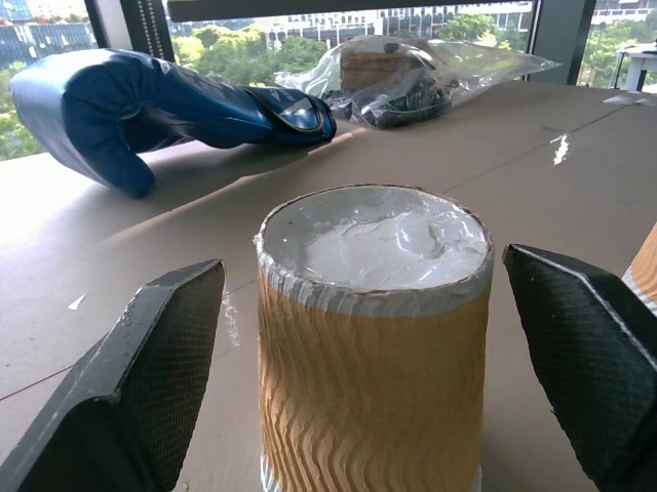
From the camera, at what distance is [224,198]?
32.3 centimetres

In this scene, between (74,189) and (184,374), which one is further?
(74,189)

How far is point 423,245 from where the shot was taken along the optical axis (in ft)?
0.285

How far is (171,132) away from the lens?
304 millimetres

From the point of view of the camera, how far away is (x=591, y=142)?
384mm

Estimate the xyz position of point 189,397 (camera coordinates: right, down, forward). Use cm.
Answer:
(-2.7, 2.9, 7.9)

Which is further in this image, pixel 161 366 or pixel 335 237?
pixel 335 237

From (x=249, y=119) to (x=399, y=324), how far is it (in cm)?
29.6

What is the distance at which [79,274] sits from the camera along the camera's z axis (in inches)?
9.27

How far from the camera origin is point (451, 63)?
1.881ft

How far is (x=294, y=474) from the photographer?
0.091 metres

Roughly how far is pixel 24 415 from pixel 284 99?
12.41 inches

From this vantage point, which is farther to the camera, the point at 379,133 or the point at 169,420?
the point at 379,133

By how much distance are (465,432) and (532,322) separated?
0.028m

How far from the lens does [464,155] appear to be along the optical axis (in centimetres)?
37.8

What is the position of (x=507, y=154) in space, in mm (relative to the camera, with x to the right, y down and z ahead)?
(165, -88, 372)

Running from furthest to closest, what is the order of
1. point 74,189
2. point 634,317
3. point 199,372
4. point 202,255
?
point 74,189 > point 202,255 > point 199,372 > point 634,317

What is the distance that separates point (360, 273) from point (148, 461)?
4.8cm

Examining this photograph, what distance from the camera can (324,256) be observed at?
8.4 cm

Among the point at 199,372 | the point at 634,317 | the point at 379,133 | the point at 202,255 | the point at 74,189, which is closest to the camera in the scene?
the point at 634,317

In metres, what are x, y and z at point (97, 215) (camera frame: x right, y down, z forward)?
(-0.179, -0.026, 0.310)

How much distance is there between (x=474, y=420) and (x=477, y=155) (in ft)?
1.078
